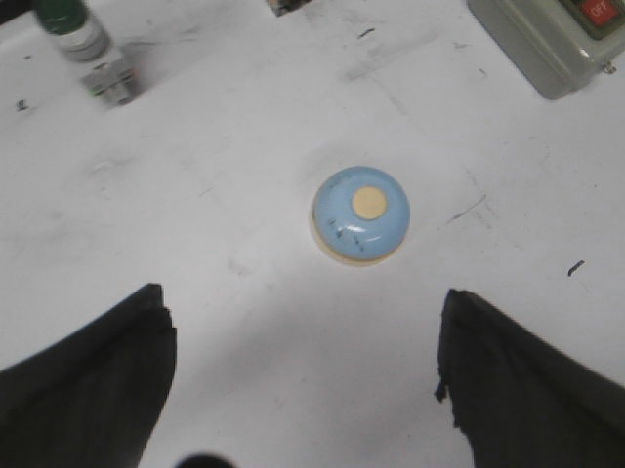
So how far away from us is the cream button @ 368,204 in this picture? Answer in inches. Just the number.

10.6

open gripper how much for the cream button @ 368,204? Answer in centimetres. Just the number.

2.0

